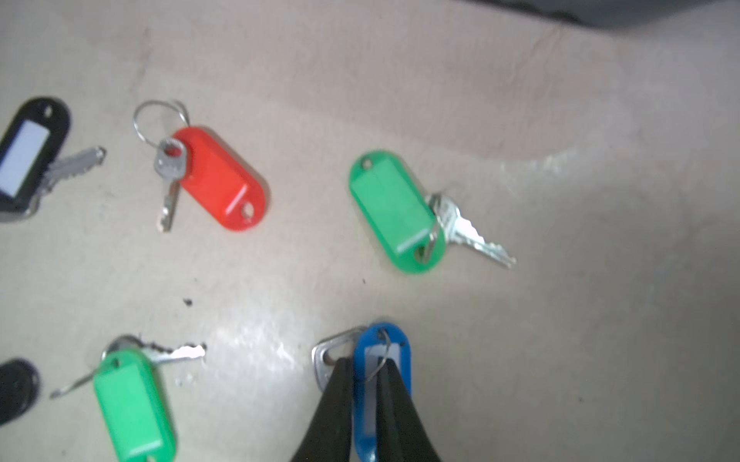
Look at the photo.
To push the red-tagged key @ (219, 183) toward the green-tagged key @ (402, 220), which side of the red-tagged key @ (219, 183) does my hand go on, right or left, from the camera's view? Left
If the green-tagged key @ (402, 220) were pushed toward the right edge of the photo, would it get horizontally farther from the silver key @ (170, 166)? Yes
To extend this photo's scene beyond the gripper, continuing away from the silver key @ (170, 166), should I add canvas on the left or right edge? Right
